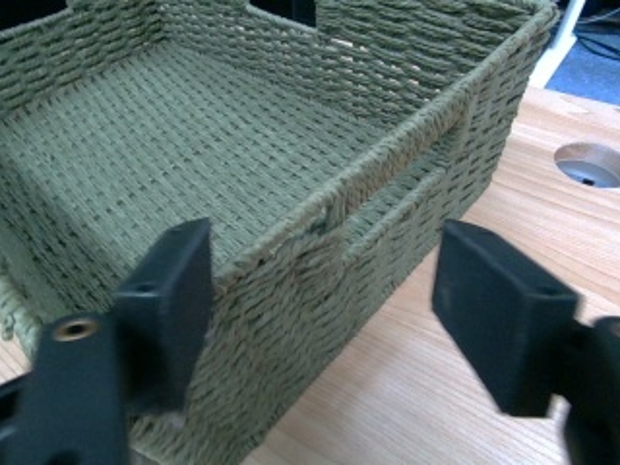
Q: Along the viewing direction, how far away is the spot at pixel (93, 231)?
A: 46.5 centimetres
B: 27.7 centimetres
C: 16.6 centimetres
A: B: 27.7 centimetres
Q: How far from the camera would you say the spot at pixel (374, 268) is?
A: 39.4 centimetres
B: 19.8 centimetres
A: B: 19.8 centimetres
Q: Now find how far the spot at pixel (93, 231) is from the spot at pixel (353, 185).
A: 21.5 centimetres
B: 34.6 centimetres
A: A: 21.5 centimetres
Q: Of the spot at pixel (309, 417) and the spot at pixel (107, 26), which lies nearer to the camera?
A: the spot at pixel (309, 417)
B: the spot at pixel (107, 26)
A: A: the spot at pixel (309, 417)
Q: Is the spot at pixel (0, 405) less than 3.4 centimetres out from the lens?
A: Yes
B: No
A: B: No
